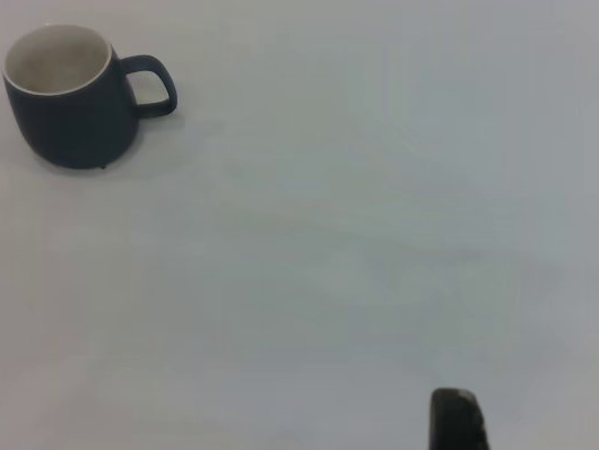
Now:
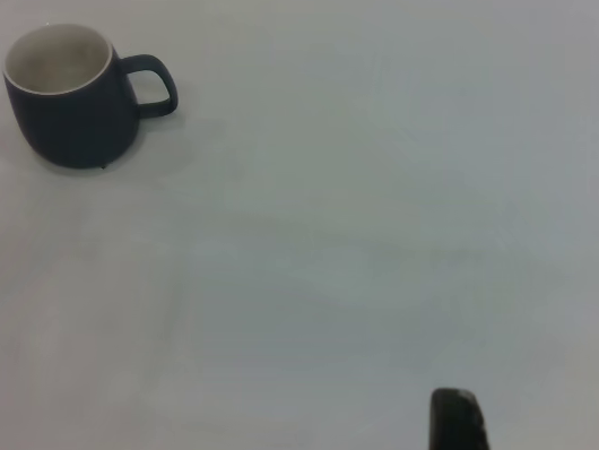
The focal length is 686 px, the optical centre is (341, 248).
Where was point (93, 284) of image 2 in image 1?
[92, 284]
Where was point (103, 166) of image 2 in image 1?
[103, 167]
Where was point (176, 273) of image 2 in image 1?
[176, 273]
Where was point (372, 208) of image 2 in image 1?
[371, 208]
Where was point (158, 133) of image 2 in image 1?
[158, 134]
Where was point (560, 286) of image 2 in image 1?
[559, 286]
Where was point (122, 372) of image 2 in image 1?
[121, 372]
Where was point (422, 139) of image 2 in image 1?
[421, 139]
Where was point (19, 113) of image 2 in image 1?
[19, 114]
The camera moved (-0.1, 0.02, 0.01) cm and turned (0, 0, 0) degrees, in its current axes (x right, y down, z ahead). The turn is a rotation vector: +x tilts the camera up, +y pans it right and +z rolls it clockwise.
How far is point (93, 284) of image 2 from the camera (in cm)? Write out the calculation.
Same point in image 1: (92, 284)
Lens distortion: small
Without the rotation = (92, 284) rotated by (0, 0, 0) degrees = (92, 284)
Parallax in x = 92 - 93 = -1 px, too small to triangulate
Estimated depth: about 51.0 cm
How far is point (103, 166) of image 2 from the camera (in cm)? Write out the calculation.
Same point in image 1: (103, 167)
Lens distortion: small
Without the rotation = (103, 167) rotated by (0, 0, 0) degrees = (103, 167)
Parallax in y = 167 - 166 = 1 px, too small to triangulate
Estimated depth: about 56.4 cm
